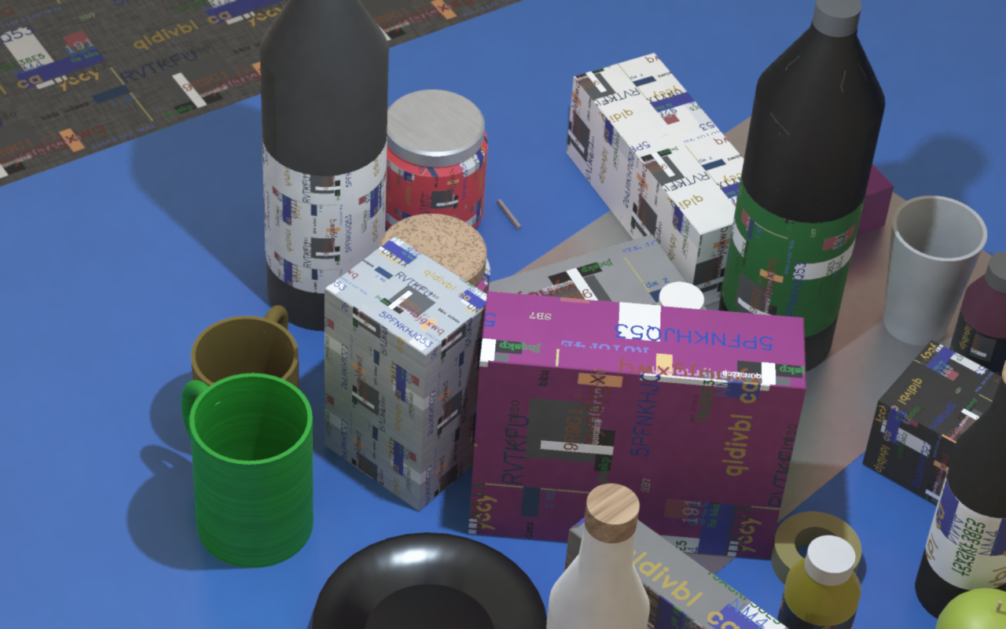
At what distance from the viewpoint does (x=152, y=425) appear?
162.8 centimetres

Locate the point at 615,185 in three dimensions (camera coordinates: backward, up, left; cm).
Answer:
(-178.6, 10.0, -8.8)

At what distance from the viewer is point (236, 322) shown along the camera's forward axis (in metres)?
1.601

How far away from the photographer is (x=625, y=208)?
1.782 meters

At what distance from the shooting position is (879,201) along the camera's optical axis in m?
1.787

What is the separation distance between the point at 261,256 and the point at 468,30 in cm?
32.5

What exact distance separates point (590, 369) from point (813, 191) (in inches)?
8.89

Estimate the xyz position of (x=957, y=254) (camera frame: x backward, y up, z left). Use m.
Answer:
(-1.709, 0.045, -0.338)

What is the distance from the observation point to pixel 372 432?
156.9cm

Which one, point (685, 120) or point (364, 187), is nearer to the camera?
point (364, 187)

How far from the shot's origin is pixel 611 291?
5.568 feet

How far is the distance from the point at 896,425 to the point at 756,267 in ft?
0.488

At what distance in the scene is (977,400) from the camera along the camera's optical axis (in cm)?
159.3

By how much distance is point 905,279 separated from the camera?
1.676m

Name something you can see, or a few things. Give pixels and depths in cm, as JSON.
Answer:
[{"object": "box", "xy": [636, 418], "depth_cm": 147.8}]

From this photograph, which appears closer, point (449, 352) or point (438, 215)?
point (449, 352)

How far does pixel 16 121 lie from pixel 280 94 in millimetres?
1283

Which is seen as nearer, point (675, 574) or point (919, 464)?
point (675, 574)
